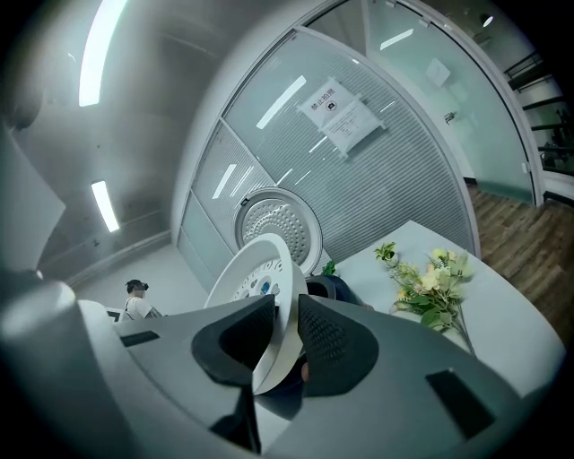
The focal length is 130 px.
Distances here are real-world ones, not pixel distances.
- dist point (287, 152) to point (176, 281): 3.621 metres.
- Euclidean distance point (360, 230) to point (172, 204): 3.093 metres.
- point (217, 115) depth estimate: 1.075 metres.
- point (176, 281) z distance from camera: 2.612 metres.
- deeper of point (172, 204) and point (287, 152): Point (172, 204).
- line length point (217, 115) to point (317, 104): 1.057 metres.
